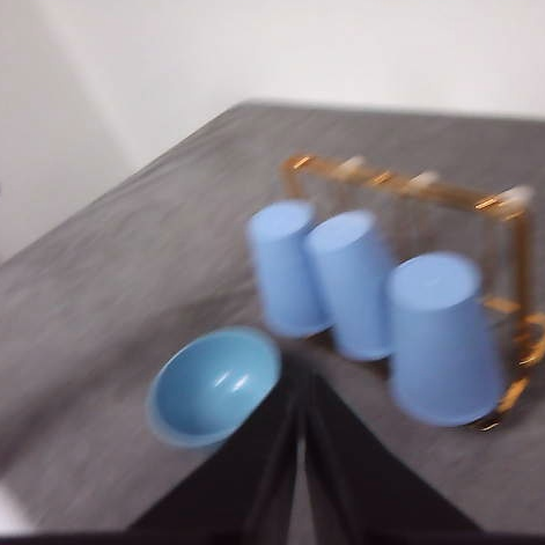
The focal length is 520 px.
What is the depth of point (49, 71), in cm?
142.4
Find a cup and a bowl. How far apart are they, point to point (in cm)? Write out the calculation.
Cup: pixel (447, 382), depth ~ 36.3 cm
Bowl: pixel (205, 391), depth ~ 50.7 cm
Offset in the image plane ~ 19.8 cm
Depth offset = 50.7 - 36.3 = 14.4 cm
Total distance = sqrt(offset in the image plane**2 + depth offset**2) = sqrt(19.8**2 + 14.4**2) = 24.5 cm
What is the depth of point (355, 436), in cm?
9.0
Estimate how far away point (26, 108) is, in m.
1.412
